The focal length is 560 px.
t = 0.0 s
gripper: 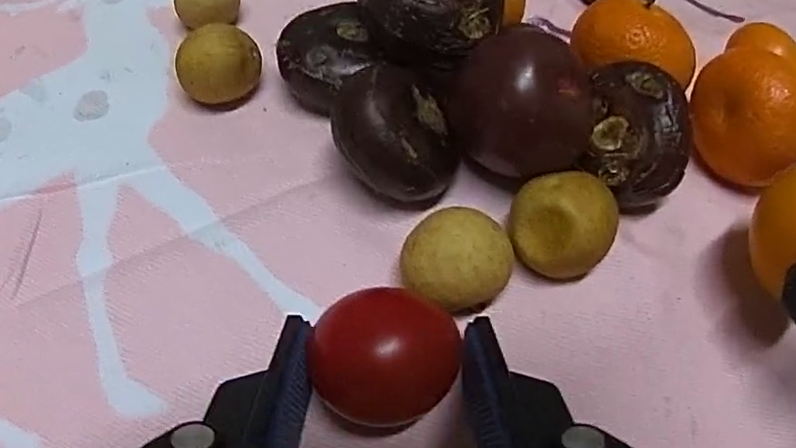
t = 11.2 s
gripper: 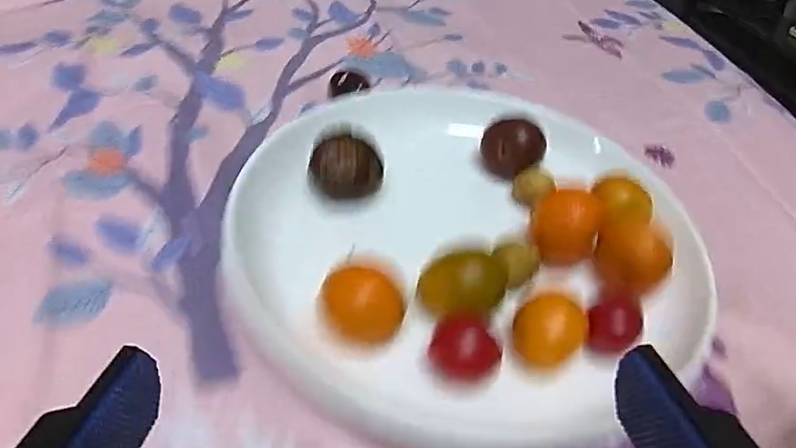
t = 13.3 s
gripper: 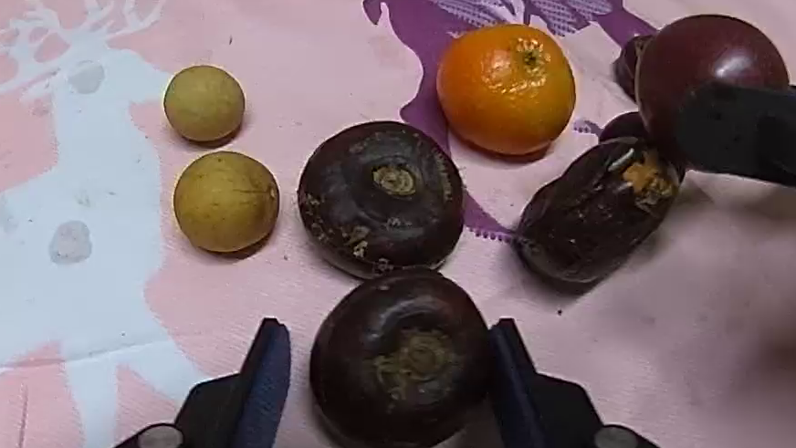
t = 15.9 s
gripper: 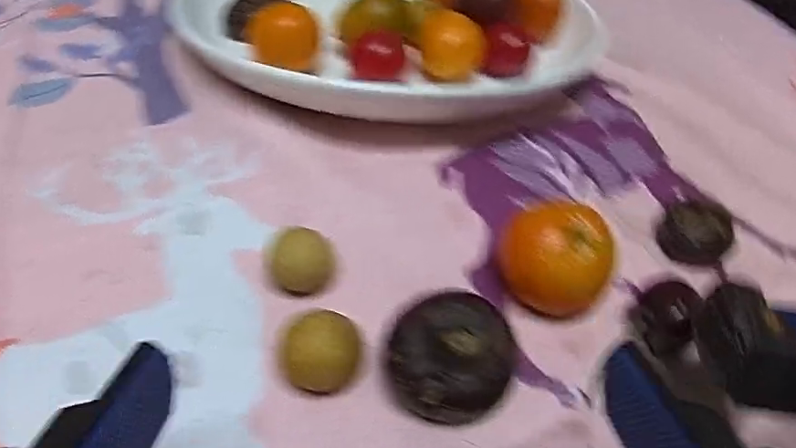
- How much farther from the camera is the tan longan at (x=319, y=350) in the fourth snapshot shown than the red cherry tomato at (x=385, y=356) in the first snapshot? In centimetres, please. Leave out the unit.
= 5.4
